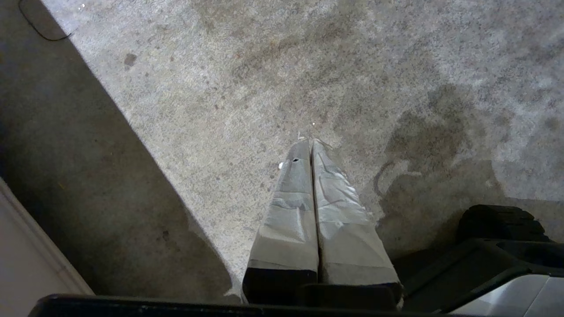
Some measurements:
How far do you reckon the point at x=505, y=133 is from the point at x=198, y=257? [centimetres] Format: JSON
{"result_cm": 61.1}
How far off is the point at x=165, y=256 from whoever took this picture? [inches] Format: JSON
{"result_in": 22.2}
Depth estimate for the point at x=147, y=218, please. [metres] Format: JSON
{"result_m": 0.549}
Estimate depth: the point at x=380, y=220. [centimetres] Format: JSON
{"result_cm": 53.6}
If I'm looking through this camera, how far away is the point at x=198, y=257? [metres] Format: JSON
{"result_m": 0.561}
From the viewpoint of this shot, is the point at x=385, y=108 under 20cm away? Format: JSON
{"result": false}
